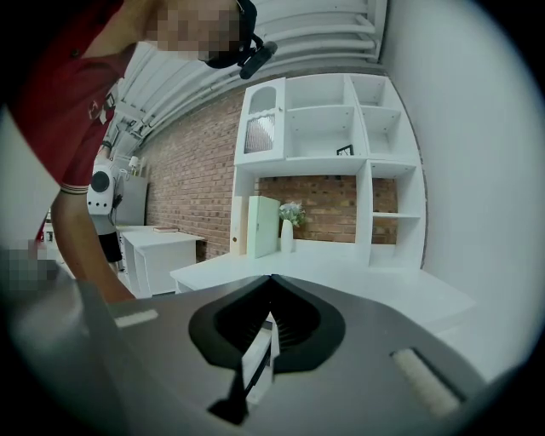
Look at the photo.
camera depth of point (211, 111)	126 cm
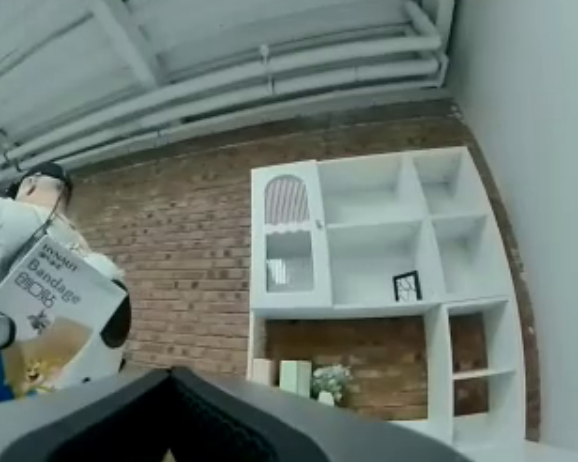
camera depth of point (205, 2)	140 cm
